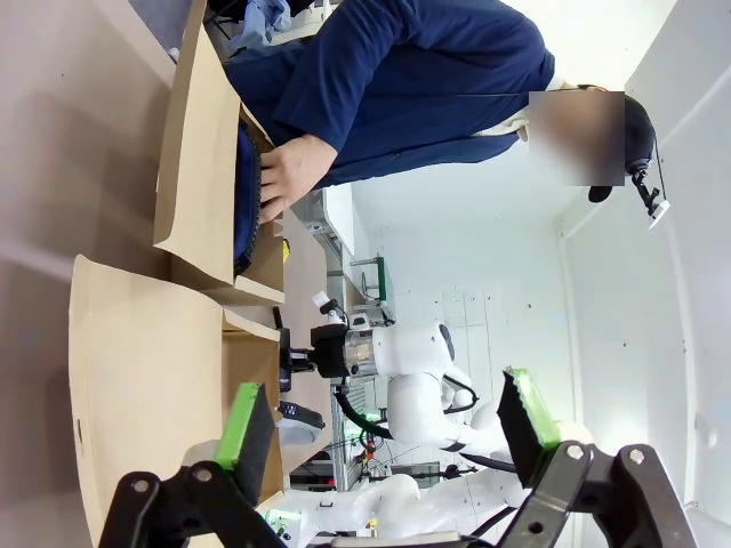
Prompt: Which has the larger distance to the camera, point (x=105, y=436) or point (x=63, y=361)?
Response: point (x=63, y=361)

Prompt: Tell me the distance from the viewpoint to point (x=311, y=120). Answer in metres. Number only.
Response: 0.554

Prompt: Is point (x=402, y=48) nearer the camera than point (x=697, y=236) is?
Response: yes

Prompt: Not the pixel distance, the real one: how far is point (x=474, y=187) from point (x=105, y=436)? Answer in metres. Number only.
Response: 3.617

